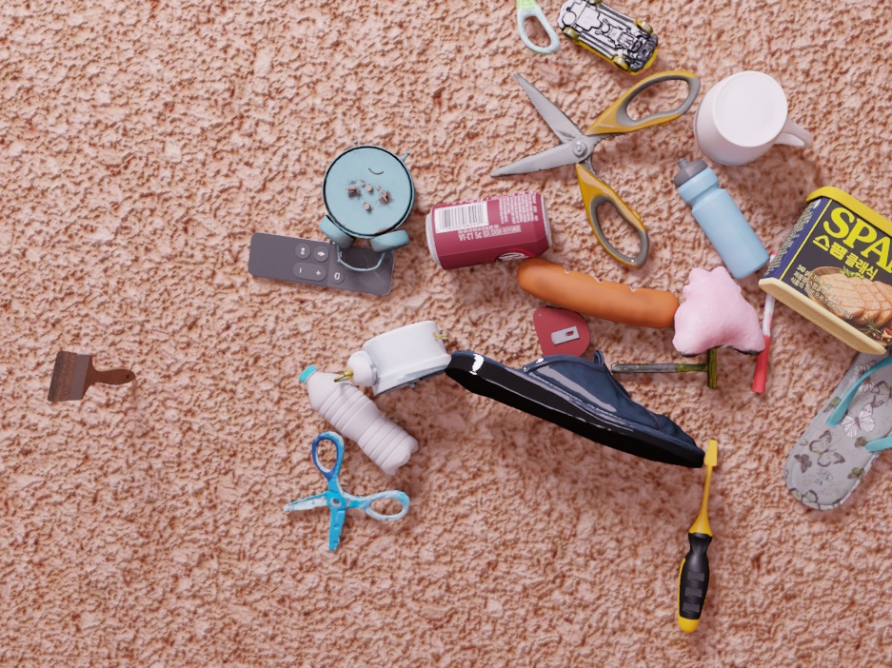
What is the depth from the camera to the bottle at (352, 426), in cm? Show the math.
Edge pixels: (303, 369), (407, 462)
Real span across the line of sight ≈ 13.9 cm
Apparent span = √((407 − 303)² + (462 − 369)²) = 140 px
Focal length ≈ 870 px
Distance = focal length × real span ÷ apparent span = 870 × 13.9 ÷ 140 = 86.4 cm
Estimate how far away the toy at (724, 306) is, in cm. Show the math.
Edge pixels: (673, 342), (764, 342)
Real span across the line of sight ≈ 8.9 cm
Apparent span = 764 − 673 = 91 px
Distance = focal length × real span ÷ apparent span = 870 × 8.9 ÷ 91 = 85.1 cm
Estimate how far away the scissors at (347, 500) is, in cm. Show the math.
Edge pixels: (313, 439), (402, 518)
Real span across the line of sight ≈ 12.1 cm
Apparent span = √((402 − 313)² + (518 − 439)²) = 119 px
Distance = focal length × real span ÷ apparent span = 870 × 12.1 ÷ 119 = 88.5 cm
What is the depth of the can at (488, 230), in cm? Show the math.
Edge pixels: (426, 240), (548, 221)
Real span across the line of sight ≈ 12.0 cm
Apparent span = √((548 − 426)² + (240 − 221)²) = 123 px
Distance = focal length × real span ÷ apparent span = 870 × 12.0 ÷ 123 = 84.9 cm
